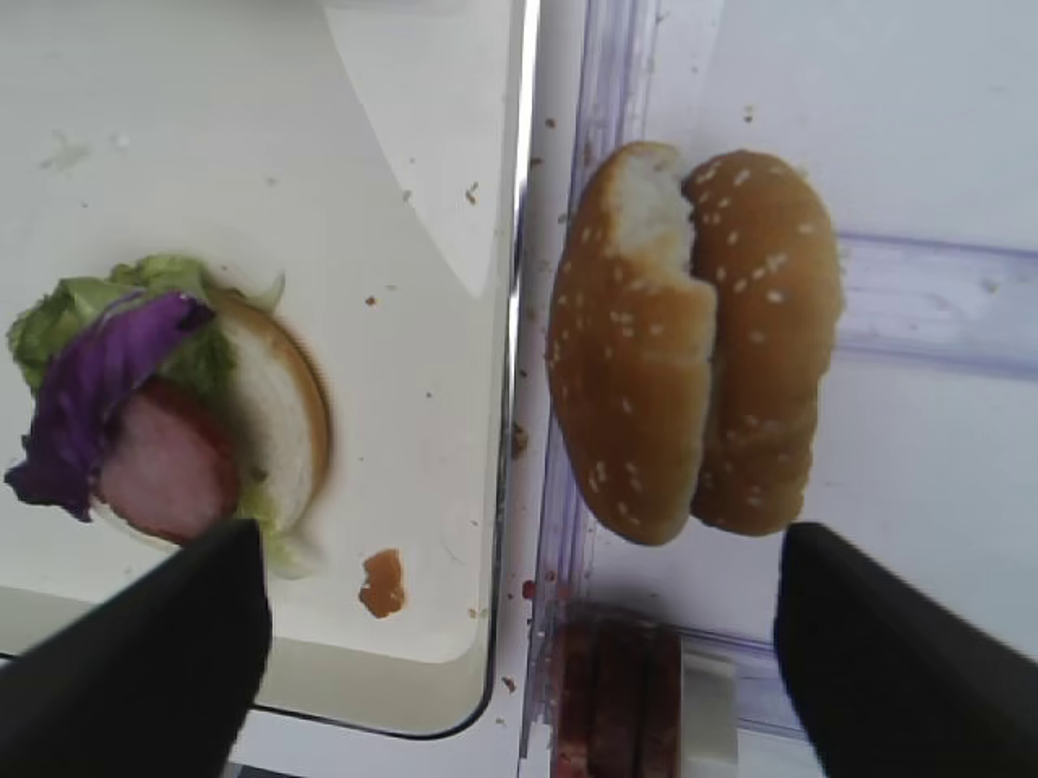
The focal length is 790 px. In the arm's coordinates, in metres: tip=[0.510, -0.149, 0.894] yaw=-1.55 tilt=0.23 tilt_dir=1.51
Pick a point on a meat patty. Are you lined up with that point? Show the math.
Meat patty: pixel (167, 478)
Spot straight below the gripper: (571, 453)
Offset right in the image ~ -0.126 m
Offset up in the image ~ -0.042 m
Image right, in the arm's axes = (cos(yaw), sin(yaw)) = (cos(-1.55), sin(-1.55)) = (0.021, -1.000)
Image up, in the arm's axes = (-sin(yaw), cos(yaw)) = (1.000, 0.021)
Move = offset right * image right + offset up * image up = -0.126 * (0.021, -1.000) + (-0.042) * (1.000, 0.021) = (-0.045, 0.125) m
Goal = tip + move = (0.510, -0.149) + (-0.045, 0.125) = (0.465, -0.024) m
Length of the move = sqrt((-0.045)**2 + 0.125**2) = 0.133 m
Lined up (within 0.02 m)? 0.133 >= 0.02, so no
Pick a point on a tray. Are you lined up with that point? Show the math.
Tray: pixel (200, 128)
Spot straight below the gripper: (571, 453)
Offset right in the image ~ -0.124 m
Offset up in the image ~ 0.055 m
Image right, in the arm's axes = (cos(yaw), sin(yaw)) = (cos(-1.55), sin(-1.55)) = (0.021, -1.000)
Image up, in the arm's axes = (-sin(yaw), cos(yaw)) = (1.000, 0.021)
Move = offset right * image right + offset up * image up = -0.124 * (0.021, -1.000) + 0.055 * (1.000, 0.021) = (0.052, 0.125) m
Goal = tip + move = (0.510, -0.149) + (0.052, 0.125) = (0.562, -0.024) m
Length of the move = sqrt(0.052**2 + 0.125**2) = 0.135 m
Lined up (within 0.02 m)? 0.135 >= 0.02, so no
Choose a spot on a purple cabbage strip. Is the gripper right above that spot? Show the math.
Purple cabbage strip: pixel (106, 363)
Spot straight below the gripper: (571, 453)
Offset right in the image ~ -0.133 m
Offset up in the image ~ -0.004 m
Image right, in the arm's axes = (cos(yaw), sin(yaw)) = (cos(-1.55), sin(-1.55)) = (0.021, -1.000)
Image up, in the arm's axes = (-sin(yaw), cos(yaw)) = (1.000, 0.021)
Move = offset right * image right + offset up * image up = -0.133 * (0.021, -1.000) + (-0.004) * (1.000, 0.021) = (-0.007, 0.133) m
Goal = tip + move = (0.510, -0.149) + (-0.007, 0.133) = (0.503, -0.016) m
Length of the move = sqrt((-0.007)**2 + 0.133**2) = 0.133 m
Lined up (within 0.02 m)? 0.133 >= 0.02, so no
